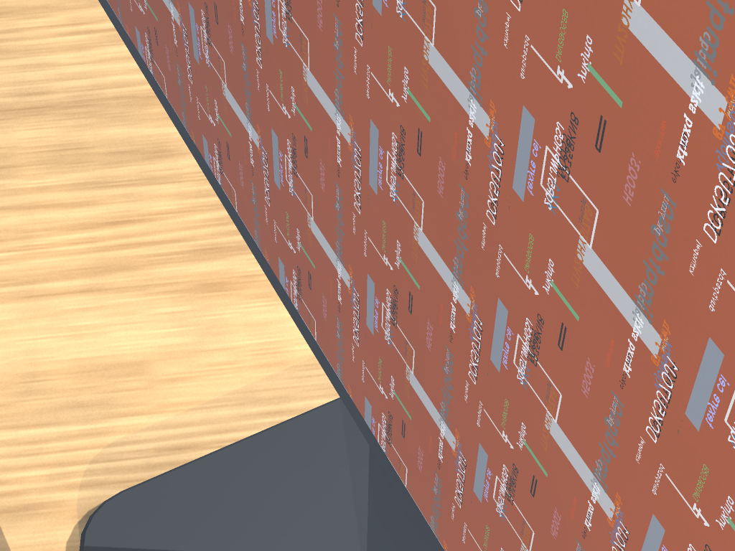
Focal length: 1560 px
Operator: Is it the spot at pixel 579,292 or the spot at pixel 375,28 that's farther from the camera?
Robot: spot at pixel 375,28
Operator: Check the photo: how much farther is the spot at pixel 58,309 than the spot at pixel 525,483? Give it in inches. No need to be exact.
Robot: 13
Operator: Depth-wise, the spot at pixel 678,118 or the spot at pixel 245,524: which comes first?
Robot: spot at pixel 678,118
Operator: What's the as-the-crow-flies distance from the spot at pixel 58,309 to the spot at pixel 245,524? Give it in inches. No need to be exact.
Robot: 6
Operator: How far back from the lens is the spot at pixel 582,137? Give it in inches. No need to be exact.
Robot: 10
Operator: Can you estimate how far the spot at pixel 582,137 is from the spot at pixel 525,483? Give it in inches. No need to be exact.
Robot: 4
